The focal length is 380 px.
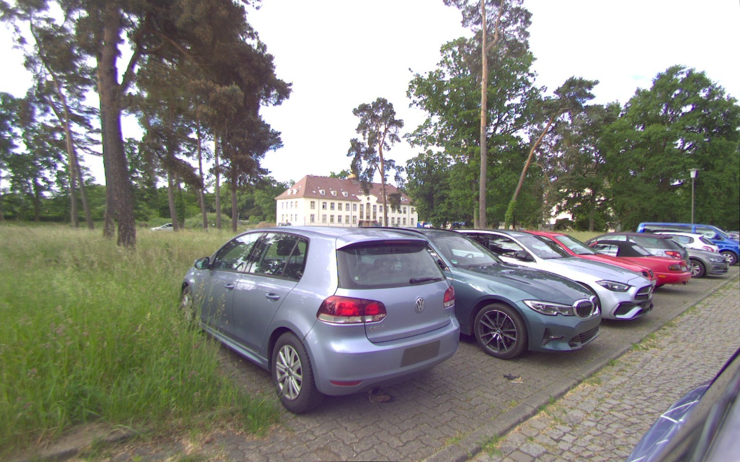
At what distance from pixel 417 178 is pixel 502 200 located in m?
30.1

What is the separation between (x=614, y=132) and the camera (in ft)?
172

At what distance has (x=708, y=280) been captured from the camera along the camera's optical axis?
11.8 metres

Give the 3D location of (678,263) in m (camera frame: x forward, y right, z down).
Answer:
(9.32, 7.65, 0.86)

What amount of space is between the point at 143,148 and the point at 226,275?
7188 millimetres

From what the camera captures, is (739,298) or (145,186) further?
(145,186)

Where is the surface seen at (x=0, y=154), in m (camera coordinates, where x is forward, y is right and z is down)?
(76.31, -72.76, -13.76)

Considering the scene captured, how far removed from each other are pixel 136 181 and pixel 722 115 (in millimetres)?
80102

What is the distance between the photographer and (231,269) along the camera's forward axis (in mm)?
4368

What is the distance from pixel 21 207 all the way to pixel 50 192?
623cm

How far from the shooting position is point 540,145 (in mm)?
49579

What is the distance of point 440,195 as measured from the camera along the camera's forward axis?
79.2 metres

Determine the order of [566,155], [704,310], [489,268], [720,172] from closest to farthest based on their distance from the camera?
1. [489,268]
2. [704,310]
3. [566,155]
4. [720,172]

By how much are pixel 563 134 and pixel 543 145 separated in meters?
3.44

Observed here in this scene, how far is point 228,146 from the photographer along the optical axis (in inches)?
374

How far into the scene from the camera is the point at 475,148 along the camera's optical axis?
49.1 meters

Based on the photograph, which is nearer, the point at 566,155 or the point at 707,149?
the point at 566,155

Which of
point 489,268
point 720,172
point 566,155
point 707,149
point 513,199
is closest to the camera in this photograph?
point 489,268

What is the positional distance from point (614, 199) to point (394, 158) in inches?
1383

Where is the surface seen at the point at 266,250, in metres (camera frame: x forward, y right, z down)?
(3.90, -1.00, 0.24)

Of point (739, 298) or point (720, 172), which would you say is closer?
point (739, 298)

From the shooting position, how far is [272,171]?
5124 centimetres

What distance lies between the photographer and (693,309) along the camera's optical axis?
763 cm
